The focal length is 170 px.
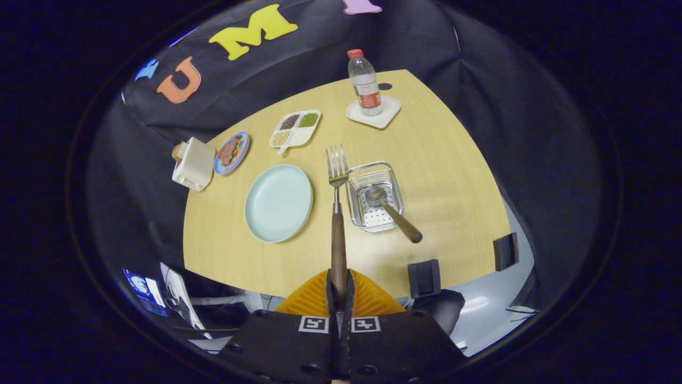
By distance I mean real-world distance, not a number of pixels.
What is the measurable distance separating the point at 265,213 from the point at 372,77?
1.541 feet

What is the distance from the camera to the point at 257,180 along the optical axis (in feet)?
1.392

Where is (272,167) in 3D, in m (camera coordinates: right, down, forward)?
(-0.197, -0.088, 0.423)

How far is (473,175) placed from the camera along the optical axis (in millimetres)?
298

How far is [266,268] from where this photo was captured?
1.143 ft

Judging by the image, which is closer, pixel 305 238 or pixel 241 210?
pixel 305 238

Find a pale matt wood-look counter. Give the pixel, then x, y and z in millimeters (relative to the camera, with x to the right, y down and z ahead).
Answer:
(442,176), at (203, -48, 319)

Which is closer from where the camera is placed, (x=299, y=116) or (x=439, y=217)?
(x=439, y=217)

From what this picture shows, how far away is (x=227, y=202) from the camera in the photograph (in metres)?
0.478

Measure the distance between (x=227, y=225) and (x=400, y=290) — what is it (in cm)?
52.0

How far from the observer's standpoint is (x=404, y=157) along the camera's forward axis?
361 mm

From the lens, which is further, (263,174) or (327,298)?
(263,174)

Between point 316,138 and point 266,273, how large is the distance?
16.93 inches

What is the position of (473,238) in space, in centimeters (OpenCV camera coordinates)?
(24.5, 9.3, 25.2)

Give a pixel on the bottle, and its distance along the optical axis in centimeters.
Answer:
[365, 82], 31.8 centimeters

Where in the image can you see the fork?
(337, 213)

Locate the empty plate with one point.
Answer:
[278, 202]

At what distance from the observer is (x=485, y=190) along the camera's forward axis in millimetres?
277

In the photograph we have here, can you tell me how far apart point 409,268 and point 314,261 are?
0.188m

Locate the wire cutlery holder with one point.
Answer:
(375,220)

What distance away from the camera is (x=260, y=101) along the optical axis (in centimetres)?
69.4

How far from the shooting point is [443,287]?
23.1cm
